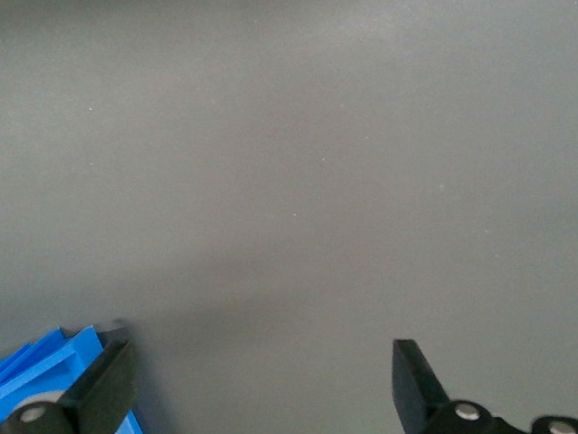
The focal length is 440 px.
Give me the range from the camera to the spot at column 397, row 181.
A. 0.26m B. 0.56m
B.
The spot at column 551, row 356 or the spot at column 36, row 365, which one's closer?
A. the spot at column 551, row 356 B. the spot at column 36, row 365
B.
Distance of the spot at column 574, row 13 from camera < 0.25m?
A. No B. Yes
A.
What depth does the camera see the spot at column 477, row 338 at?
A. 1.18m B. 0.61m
B.
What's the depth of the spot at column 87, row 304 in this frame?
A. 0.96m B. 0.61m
B.
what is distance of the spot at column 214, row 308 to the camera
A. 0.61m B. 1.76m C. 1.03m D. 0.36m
A.
